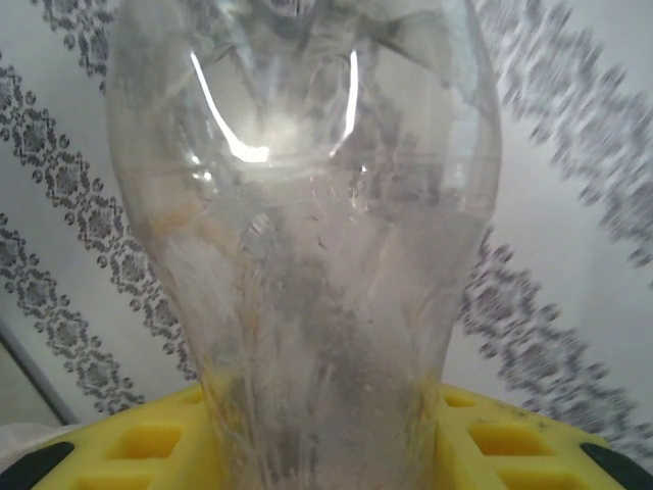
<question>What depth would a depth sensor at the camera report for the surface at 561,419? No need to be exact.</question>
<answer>approx. 13 in</answer>
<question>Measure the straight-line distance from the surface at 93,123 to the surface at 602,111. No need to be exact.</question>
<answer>approx. 18 in</answer>
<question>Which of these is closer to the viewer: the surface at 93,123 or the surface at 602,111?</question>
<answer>the surface at 602,111</answer>
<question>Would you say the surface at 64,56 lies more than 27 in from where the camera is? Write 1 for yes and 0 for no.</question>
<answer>0</answer>
